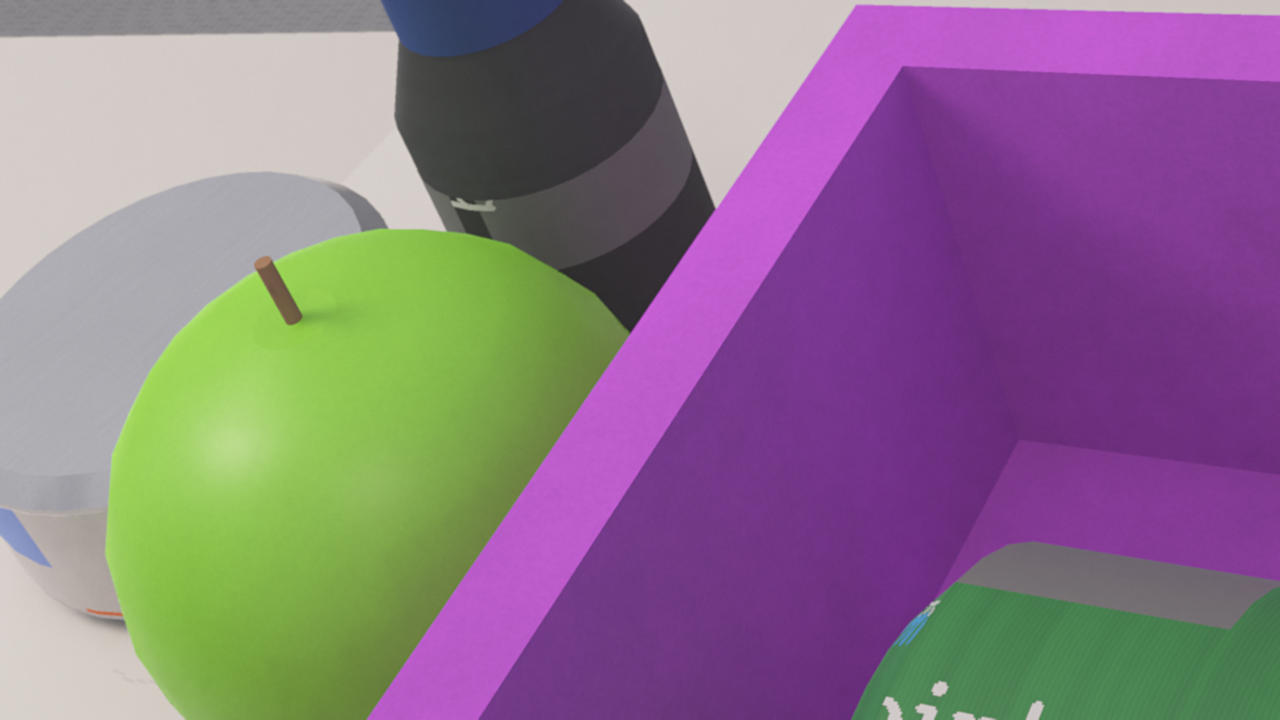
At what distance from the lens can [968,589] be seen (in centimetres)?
24.6

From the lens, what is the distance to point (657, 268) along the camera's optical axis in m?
0.381

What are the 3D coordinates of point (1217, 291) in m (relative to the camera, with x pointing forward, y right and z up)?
(0.321, 0.078, 0.009)

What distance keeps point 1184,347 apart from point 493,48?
0.111 metres

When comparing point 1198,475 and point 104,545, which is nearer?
point 1198,475

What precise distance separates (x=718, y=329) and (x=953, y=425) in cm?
6.6

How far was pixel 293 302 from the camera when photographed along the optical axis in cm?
31.5

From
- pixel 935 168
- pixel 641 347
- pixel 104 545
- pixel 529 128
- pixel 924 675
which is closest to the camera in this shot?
pixel 924 675

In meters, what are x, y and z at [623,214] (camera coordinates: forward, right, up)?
(0.372, -0.003, 0.023)

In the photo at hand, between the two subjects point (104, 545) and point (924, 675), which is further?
point (104, 545)

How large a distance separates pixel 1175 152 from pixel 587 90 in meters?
0.095

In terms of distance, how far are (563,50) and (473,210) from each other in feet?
0.099

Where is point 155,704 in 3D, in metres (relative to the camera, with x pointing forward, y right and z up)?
(0.388, -0.079, -0.056)

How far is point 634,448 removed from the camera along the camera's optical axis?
27.9 cm

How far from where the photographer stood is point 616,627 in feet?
0.904

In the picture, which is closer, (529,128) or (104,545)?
(529,128)

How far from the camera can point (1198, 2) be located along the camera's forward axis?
1.434 ft

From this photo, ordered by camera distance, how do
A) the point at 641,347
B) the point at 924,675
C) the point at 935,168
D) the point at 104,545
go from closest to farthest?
the point at 924,675, the point at 641,347, the point at 935,168, the point at 104,545

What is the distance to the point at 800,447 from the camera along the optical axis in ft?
1.008

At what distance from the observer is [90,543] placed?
1.268 feet

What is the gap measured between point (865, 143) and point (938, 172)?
0.021 metres

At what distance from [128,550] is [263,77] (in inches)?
9.29

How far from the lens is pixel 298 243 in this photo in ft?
1.346
